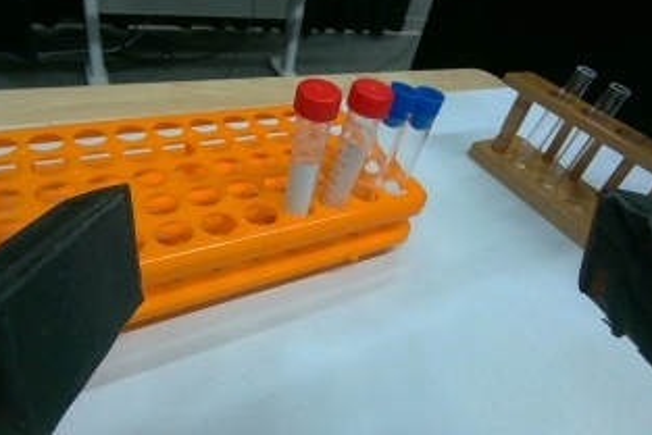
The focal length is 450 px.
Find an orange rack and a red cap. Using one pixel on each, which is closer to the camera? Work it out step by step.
Orange rack: at (201, 163), depth: about 26.0 cm
Red cap: at (317, 94), depth: about 19.8 cm
Compare the depths: 19.8 < 26.0
Closer: red cap
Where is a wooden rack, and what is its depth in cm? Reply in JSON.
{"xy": [563, 202], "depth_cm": 36.8}
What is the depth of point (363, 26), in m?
2.550
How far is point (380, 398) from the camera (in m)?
0.219
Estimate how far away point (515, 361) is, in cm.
25.2
